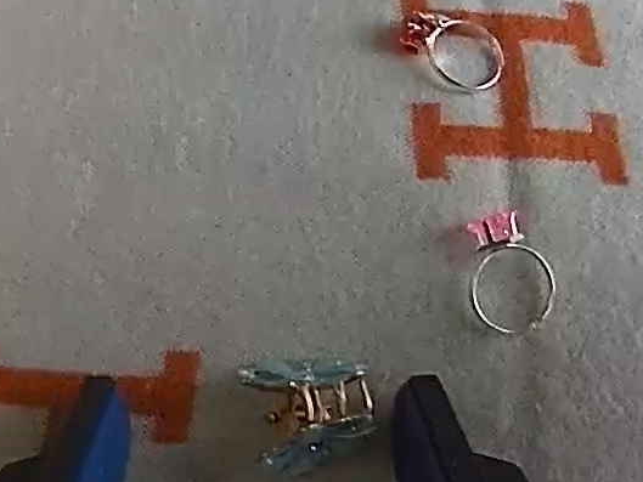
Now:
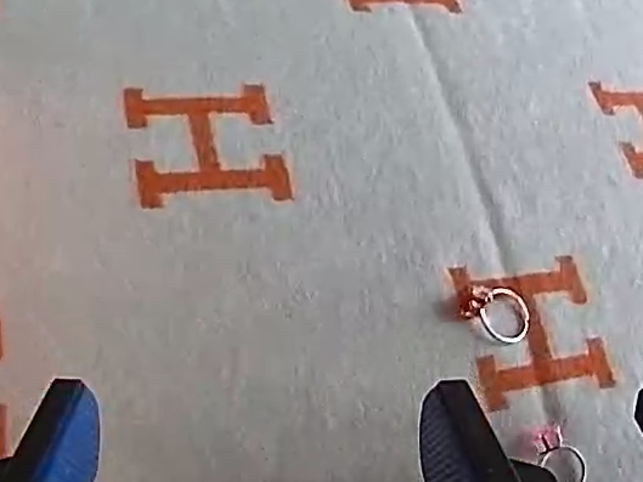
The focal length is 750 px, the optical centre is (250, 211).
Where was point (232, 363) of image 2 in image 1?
[77, 70]
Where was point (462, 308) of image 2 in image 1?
[405, 37]
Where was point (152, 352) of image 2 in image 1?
out of view
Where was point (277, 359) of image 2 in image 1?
[133, 70]
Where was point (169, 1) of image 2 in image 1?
out of view
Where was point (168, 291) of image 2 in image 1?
out of view
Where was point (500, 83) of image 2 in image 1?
out of view
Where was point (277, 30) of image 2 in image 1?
out of view
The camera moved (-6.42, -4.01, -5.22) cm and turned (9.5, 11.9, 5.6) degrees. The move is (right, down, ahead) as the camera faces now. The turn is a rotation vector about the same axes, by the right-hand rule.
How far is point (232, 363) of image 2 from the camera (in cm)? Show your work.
Same point in image 1: (77, 70)
Lens distortion: small
Corrected for the turn = (77, 70) rotated by (-9.5, -11.9, -5.6) degrees = (-102, 217)
Disparity in x = -102 − 232 = -334 px
Pixels from centre = -102 − 250 = -352 px
Depth = (focal length × move right − pixels from centre × move ahead) / disparity = (750 × (-6.42) − (-352) × (-5.22)) / (-334) = (-4815 − 1837.44) / (-334) = -6652.44 / (-334) = 19.9 cm
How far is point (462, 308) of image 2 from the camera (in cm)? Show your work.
Same point in image 1: (405, 37)
Lens distortion: too large to triangulate
Depth ≈ 21.1 cm
